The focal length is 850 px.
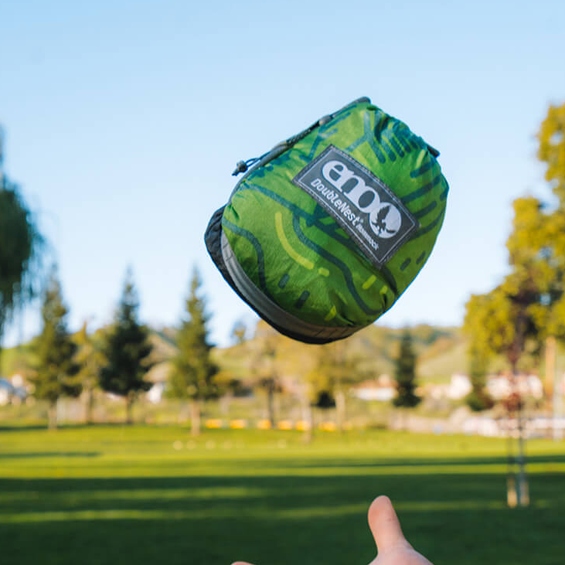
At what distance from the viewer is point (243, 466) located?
27.0 m

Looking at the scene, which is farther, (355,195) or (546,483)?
(546,483)

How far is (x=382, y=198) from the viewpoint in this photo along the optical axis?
142cm

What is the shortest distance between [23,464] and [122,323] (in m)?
30.9

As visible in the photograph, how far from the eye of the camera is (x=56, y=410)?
7308 centimetres

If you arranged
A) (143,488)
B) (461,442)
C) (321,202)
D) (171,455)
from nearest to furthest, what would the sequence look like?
(321,202) → (143,488) → (171,455) → (461,442)

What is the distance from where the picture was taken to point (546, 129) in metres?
21.8

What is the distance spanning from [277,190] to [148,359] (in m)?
63.5

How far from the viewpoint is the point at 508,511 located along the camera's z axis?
1480cm

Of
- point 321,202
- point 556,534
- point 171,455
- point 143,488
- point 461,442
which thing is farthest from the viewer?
point 461,442

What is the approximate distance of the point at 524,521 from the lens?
13528mm

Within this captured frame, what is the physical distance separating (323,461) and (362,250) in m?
29.4

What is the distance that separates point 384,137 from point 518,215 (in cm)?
2135

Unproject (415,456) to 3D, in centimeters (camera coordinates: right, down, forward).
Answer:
(543, 710, 3456)

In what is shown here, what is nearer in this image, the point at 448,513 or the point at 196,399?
the point at 448,513

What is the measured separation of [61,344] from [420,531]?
61.0 m

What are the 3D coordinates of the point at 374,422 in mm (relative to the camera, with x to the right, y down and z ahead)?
(8601, 13073, 79230)

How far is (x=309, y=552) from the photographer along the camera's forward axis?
403 inches

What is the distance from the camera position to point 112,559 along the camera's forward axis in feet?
32.2

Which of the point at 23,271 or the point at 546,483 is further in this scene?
the point at 546,483

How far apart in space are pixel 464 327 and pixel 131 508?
10.4m

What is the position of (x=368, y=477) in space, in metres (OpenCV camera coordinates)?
(2.23, 5.06, 22.04)

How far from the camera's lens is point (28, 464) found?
27639mm
